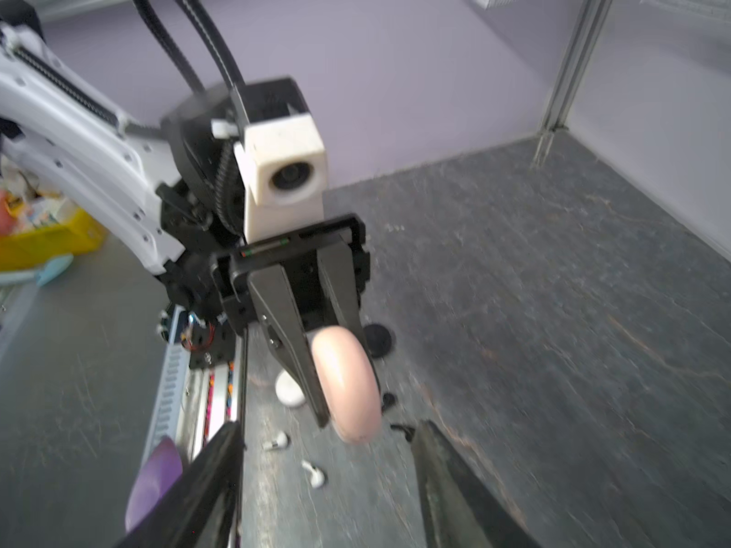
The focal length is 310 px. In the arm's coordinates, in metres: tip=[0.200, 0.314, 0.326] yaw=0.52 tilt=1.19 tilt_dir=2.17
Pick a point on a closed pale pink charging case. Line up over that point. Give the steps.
Closed pale pink charging case: at (346, 384)
Spot straight below the gripper: (379, 515)
Gap right in the image ~ 0.005 m, after correcting for the viewing angle (in raw pixels, the point is left of the landing spot)
Gap up in the image ~ 0.025 m
Image right, in the arm's axes = (cos(yaw), sin(yaw)) = (cos(0.52), sin(0.52)) = (0.868, 0.497)
Image up, in the arm's axes = (-sin(yaw), cos(yaw)) = (-0.497, 0.868)
Move = gap right * image right + gap up * image up = 0.005 * (0.868, 0.497) + 0.025 * (-0.497, 0.868) = (-0.008, 0.024) m
Goal = tip + move = (0.200, 0.314) + (-0.008, 0.024) = (0.192, 0.338) m
Distance to move = sqrt((-0.008)**2 + 0.024**2) = 0.025 m
Lined up before the move (within 0.02 m)? 0.025 >= 0.02, so no
